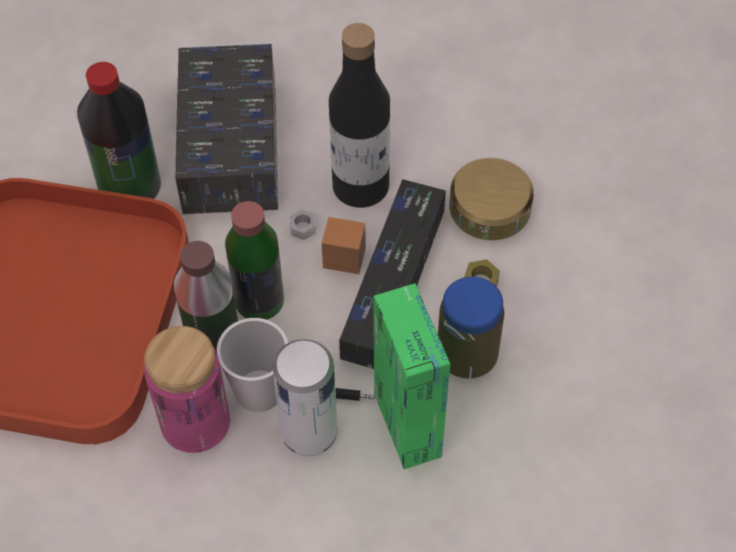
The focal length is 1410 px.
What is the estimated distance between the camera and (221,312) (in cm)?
129.0

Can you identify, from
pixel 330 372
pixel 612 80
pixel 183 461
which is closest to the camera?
pixel 330 372

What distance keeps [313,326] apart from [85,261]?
0.24 metres

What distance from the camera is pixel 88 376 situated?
1355 millimetres

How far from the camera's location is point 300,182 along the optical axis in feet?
4.85

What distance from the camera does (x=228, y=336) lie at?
1294mm

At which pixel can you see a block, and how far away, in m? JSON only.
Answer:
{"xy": [343, 245], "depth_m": 1.382}

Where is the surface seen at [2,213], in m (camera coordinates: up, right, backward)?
(0.065, -0.378, -1.457)

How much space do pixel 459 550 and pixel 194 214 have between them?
0.45 metres

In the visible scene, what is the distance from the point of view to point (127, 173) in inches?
55.50

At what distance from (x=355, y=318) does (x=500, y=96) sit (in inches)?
13.50

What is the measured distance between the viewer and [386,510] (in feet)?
4.21

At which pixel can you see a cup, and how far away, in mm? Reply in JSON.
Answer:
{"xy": [251, 359], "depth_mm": 1340}

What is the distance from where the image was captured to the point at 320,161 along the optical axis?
1.49 meters

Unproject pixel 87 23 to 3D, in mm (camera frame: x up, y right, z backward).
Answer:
(287, -318, -1600)

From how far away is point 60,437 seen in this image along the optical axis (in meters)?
1.32

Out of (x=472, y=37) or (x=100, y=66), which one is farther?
(x=472, y=37)

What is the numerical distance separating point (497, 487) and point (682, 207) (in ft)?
1.23

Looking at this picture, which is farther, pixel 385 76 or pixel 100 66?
pixel 385 76
